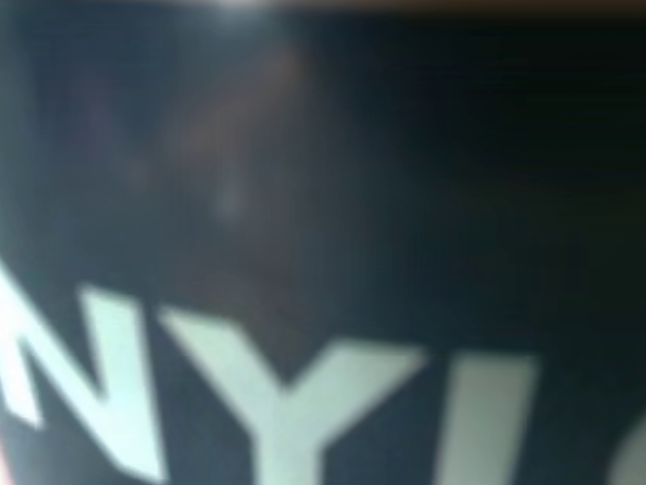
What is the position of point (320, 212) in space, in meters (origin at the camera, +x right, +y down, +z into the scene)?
(0.000, -0.001, 0.037)

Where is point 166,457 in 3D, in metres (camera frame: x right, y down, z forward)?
(-0.010, 0.013, 0.046)

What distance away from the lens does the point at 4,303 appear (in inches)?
1.77

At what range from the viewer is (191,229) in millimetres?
39

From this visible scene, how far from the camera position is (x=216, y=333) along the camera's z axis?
0.135 feet

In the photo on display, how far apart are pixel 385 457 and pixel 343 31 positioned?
0.92 inches

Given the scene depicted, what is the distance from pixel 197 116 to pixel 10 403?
0.026 metres

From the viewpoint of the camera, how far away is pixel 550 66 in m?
0.035

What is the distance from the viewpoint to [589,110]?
36 mm

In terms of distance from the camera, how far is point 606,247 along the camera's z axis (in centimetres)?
3.8

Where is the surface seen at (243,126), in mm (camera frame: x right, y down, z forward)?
(-4, -5, 36)

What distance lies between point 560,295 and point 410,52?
1.4cm

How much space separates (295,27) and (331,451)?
23 mm

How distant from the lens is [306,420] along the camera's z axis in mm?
43

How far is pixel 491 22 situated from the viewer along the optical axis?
0.112ft

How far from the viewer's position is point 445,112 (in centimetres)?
3.5
